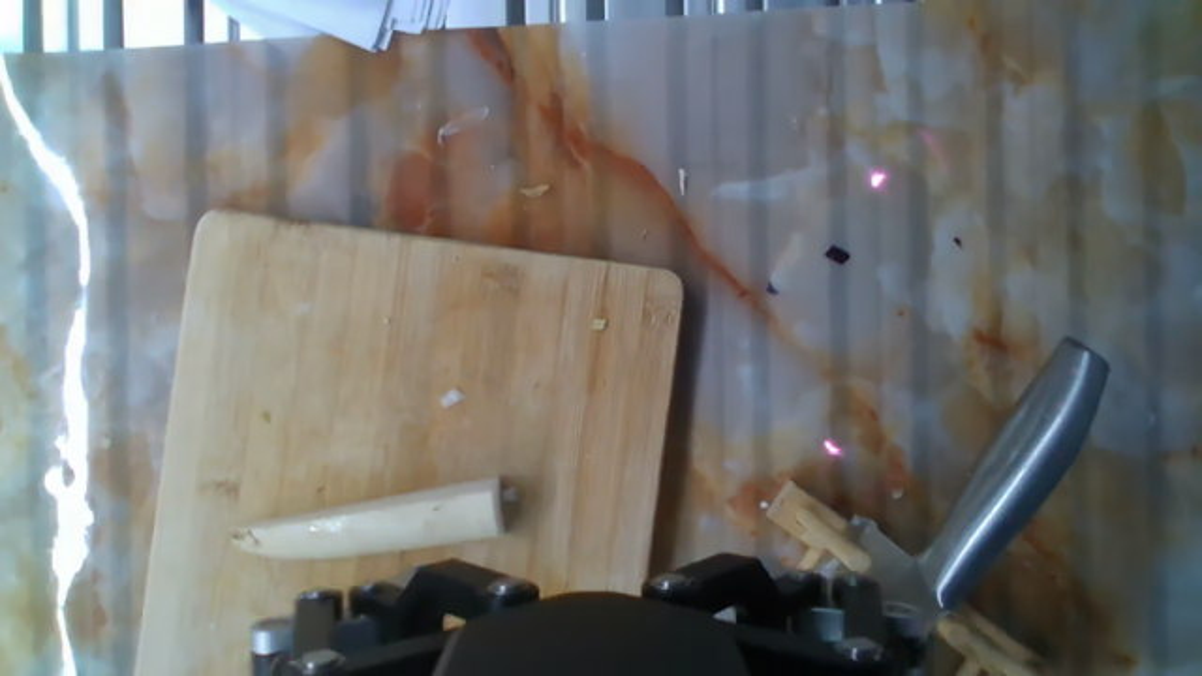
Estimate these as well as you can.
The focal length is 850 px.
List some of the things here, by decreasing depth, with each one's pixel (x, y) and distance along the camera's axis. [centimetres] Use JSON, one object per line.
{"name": "wooden cutting board", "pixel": [318, 367], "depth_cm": 40.6}
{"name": "peeled white root vegetable", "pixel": [464, 511], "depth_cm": 38.0}
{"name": "knife with metal handle", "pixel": [1048, 427], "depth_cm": 33.2}

